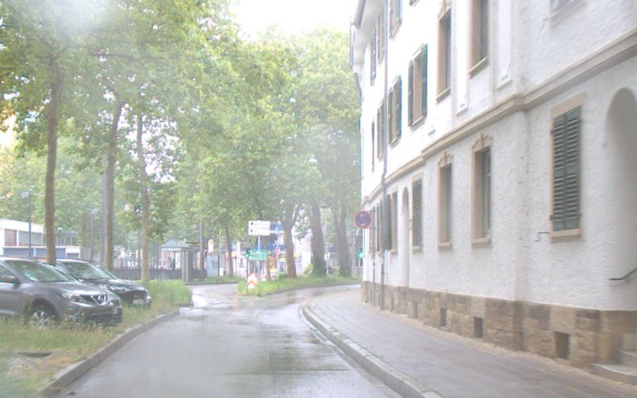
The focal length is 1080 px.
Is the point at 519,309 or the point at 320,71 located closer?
the point at 519,309

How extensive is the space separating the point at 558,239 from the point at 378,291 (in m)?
20.6

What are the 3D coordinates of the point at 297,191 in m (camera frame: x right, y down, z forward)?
(-1.45, -0.51, 71.75)

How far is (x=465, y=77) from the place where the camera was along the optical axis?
20.8 meters

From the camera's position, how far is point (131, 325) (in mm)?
24155

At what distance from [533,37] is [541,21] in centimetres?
38

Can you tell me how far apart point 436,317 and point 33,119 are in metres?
13.8

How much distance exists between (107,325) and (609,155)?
10.1 metres

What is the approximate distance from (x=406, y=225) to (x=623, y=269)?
51.8 feet

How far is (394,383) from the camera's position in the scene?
1411cm

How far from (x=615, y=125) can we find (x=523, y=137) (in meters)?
3.50

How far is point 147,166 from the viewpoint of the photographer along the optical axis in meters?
46.9

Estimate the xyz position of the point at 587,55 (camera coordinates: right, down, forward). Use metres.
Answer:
(3.51, -1.78, 14.39)

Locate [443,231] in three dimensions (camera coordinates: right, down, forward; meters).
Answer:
(2.64, 0.66, 22.94)

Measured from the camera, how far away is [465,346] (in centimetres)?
1820

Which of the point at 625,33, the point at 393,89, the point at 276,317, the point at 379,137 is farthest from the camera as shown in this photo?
the point at 276,317

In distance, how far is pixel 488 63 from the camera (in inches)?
739

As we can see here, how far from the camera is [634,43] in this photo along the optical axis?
1252 cm

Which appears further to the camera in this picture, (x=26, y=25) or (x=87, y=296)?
(x=26, y=25)

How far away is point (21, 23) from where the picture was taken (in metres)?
24.4

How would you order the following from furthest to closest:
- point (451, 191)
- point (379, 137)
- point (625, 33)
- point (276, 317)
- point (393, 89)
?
point (276, 317) → point (379, 137) → point (393, 89) → point (451, 191) → point (625, 33)

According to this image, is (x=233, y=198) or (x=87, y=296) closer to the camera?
(x=87, y=296)

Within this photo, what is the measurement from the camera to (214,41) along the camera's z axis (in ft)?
120
